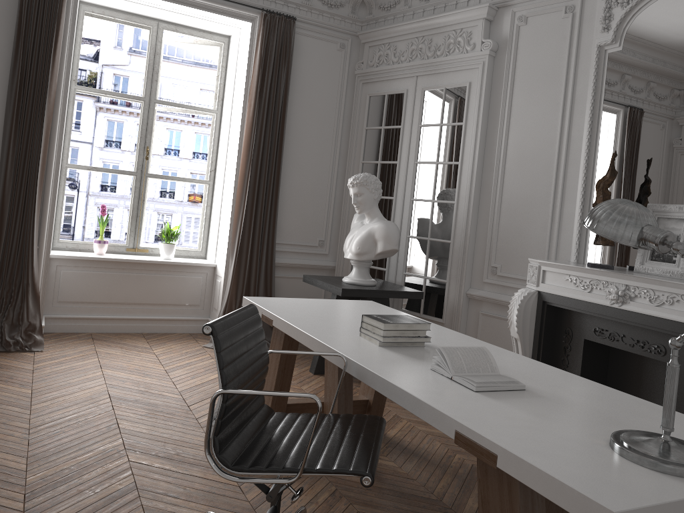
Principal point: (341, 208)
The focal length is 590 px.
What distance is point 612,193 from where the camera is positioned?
12.9ft

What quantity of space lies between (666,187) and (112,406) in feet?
11.9

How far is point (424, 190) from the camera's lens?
17.1 feet

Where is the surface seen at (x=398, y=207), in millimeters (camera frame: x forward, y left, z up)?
(5416, -518, 11)

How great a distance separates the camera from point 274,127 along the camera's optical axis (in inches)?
219

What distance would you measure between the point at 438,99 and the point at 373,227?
4.36 feet

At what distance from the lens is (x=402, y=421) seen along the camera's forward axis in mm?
3871

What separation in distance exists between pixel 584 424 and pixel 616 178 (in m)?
2.52

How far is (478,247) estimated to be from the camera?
481cm

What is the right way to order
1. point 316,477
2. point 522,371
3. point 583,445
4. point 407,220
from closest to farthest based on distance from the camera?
point 583,445 → point 522,371 → point 316,477 → point 407,220

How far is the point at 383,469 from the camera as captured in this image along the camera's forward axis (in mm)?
3087

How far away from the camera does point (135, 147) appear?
849 centimetres

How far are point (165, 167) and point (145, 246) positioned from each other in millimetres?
2657

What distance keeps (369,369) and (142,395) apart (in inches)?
88.2

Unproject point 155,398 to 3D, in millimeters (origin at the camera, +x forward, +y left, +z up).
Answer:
(3799, 1201, -1222)

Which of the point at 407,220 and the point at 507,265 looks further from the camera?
the point at 407,220

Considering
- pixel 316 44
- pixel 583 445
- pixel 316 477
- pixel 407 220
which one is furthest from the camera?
pixel 316 44

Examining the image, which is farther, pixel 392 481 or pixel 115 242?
pixel 115 242

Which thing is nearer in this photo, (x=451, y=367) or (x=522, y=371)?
(x=451, y=367)

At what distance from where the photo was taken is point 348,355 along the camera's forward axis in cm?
235

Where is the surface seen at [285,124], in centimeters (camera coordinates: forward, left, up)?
(568, 54, 81)

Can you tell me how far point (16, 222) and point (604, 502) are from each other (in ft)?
15.3

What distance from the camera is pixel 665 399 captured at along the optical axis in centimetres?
159
